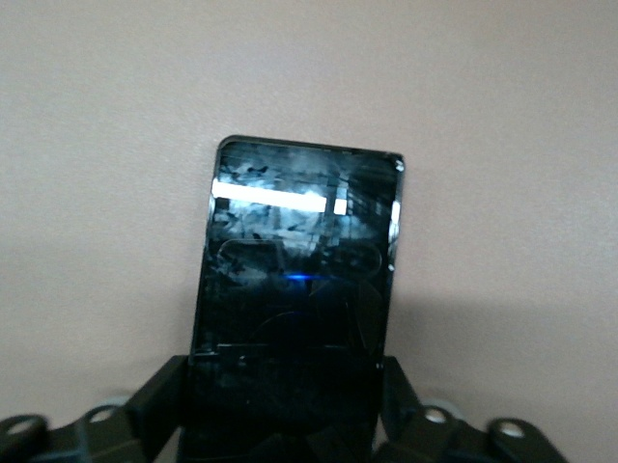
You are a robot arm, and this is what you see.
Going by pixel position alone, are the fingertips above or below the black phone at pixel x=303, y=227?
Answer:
below
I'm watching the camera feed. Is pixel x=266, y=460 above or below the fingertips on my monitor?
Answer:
below
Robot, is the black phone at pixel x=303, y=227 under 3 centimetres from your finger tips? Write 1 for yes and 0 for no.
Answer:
0
